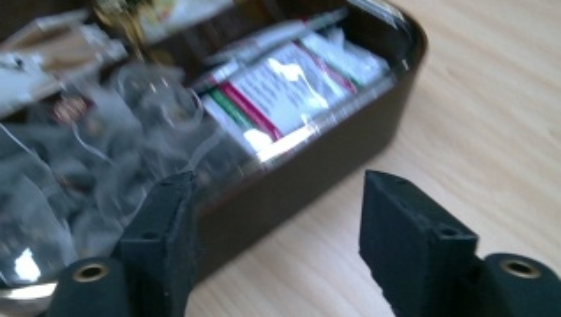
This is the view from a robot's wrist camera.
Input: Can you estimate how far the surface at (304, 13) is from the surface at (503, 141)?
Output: 15.8 cm.
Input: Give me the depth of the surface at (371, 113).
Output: 19.6 cm.
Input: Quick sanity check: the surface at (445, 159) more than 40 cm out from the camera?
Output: Nope.
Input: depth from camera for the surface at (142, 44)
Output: 23.0 cm.
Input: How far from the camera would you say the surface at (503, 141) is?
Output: 25.1 cm.
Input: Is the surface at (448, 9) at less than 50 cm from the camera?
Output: Yep.
